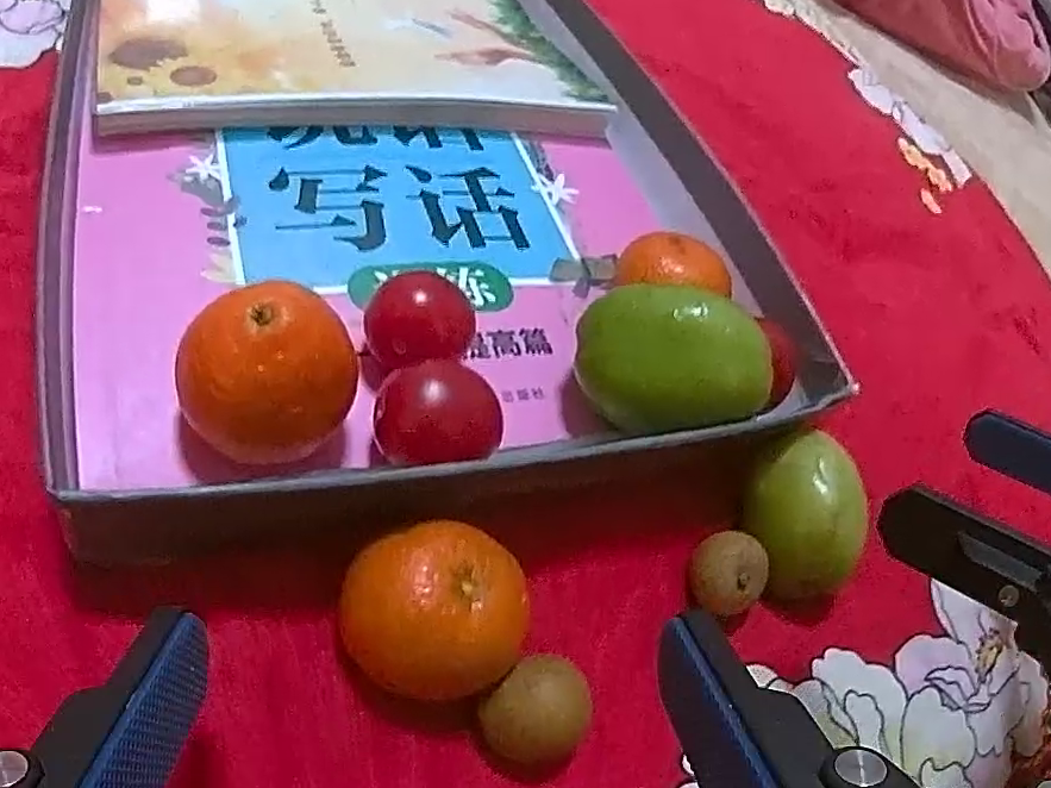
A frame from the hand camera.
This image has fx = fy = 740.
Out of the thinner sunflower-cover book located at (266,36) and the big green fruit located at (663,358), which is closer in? For the thinner sunflower-cover book located at (266,36) versus the big green fruit located at (663,358), closer to the camera is the big green fruit.
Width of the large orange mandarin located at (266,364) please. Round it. The real width of the large orange mandarin located at (266,364) is roughly 4 cm.
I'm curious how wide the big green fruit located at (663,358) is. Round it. From the image, the width of the big green fruit located at (663,358) is estimated at 4 cm.
